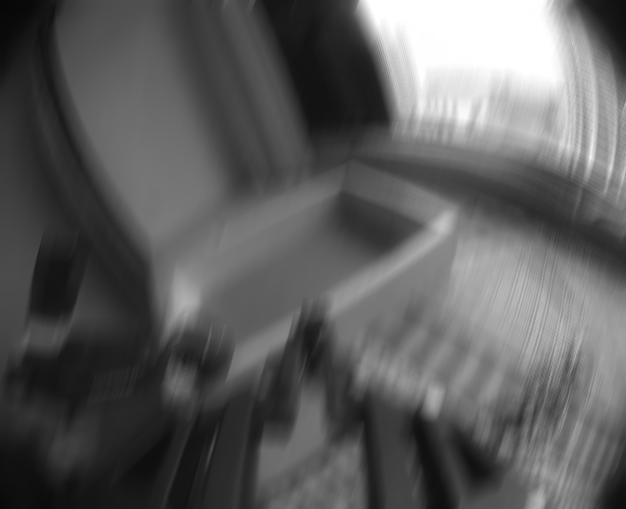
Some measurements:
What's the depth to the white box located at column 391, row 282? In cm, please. It's roughly 29.7 cm from the lens.
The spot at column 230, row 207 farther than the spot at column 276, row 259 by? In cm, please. Approximately 36.8 cm.
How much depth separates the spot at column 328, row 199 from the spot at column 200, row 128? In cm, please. The gap is 30.3 cm.
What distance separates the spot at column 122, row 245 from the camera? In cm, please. About 73.0 cm from the camera.
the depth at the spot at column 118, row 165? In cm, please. Looks like 68.8 cm.
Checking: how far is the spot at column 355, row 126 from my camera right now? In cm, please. Roughly 77.7 cm from the viewpoint.
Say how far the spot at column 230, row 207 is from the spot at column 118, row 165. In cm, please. They're about 54.7 cm apart.
